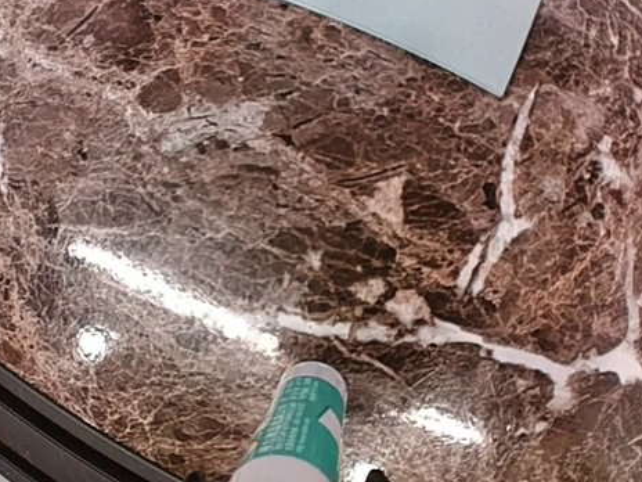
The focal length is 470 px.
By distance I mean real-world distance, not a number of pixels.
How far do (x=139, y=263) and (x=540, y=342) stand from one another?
140 mm

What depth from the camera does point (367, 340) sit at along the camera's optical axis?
15.1 centimetres

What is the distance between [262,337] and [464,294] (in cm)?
6.7

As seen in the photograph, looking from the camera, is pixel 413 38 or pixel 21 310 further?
pixel 21 310

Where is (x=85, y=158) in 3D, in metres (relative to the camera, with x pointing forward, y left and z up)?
(0.155, 0.085, 0.030)

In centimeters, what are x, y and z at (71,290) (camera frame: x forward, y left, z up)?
(15.9, 9.3, -1.8)

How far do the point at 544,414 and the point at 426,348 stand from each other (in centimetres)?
5.2

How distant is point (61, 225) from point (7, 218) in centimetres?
2.8

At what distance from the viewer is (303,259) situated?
151 millimetres

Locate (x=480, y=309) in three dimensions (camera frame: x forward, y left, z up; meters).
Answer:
(0.147, -0.052, -0.022)

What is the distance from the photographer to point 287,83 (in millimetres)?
148

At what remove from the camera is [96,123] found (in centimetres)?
15.4

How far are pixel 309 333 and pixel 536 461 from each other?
0.10 meters

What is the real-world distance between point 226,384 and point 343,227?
6.7cm

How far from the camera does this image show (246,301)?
15.3 cm

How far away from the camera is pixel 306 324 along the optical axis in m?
0.15

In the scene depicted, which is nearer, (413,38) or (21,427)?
(413,38)

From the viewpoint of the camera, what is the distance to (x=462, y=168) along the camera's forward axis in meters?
0.14

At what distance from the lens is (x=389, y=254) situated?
149 mm

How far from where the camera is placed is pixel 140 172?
0.505ft
